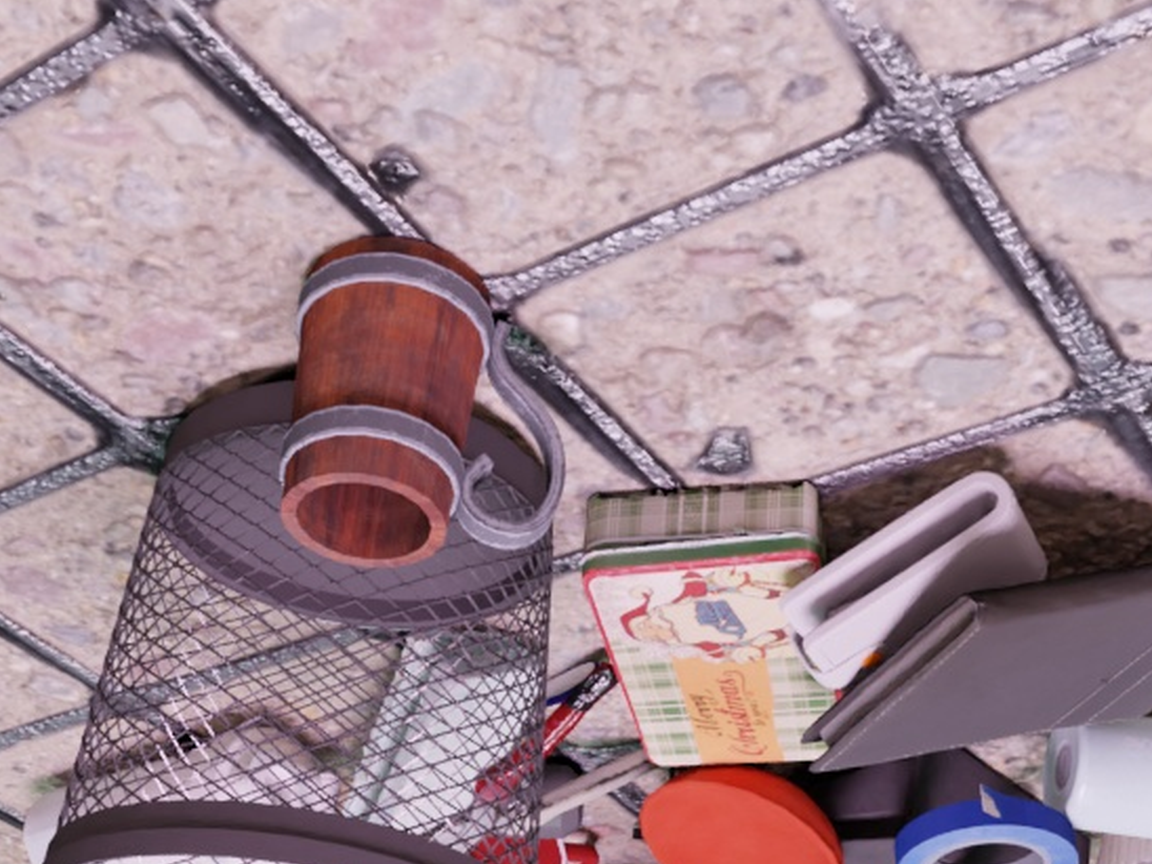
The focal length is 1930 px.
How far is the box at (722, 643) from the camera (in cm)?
97.1
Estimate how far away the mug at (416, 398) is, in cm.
78.1
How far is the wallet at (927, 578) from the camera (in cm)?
89.6
